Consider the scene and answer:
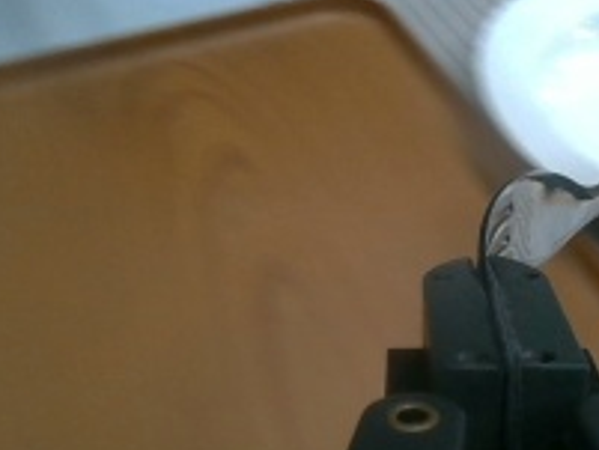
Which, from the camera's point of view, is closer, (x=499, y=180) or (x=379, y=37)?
(x=499, y=180)

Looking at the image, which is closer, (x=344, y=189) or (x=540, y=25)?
(x=344, y=189)

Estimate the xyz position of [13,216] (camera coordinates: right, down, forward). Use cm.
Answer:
(-11.8, -0.3, 30.2)

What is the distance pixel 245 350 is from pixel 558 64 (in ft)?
0.722

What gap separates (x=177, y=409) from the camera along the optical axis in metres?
0.234

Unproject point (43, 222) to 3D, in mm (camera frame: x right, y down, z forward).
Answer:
(-106, 0, 299)

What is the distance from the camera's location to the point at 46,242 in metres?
0.291

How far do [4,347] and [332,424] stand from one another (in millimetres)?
125

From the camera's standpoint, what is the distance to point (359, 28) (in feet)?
1.247

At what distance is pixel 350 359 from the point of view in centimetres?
24.1

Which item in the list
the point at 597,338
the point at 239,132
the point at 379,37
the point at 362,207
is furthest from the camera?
the point at 379,37

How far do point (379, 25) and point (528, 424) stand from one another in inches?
13.24

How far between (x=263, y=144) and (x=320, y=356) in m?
0.119

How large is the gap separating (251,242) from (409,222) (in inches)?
2.68

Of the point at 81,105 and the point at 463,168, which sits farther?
the point at 81,105

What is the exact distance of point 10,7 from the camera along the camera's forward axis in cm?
41.1

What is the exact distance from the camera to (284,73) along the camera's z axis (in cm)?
35.6

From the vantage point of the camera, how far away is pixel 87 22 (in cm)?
40.0

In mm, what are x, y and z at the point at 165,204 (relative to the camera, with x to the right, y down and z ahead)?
(-56, -8, 300)

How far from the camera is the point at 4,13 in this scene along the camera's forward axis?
16.03 inches

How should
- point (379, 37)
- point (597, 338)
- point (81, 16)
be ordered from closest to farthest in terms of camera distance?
point (597, 338)
point (379, 37)
point (81, 16)

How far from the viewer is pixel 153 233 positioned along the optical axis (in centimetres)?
28.9

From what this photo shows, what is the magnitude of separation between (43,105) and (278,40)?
0.406 feet
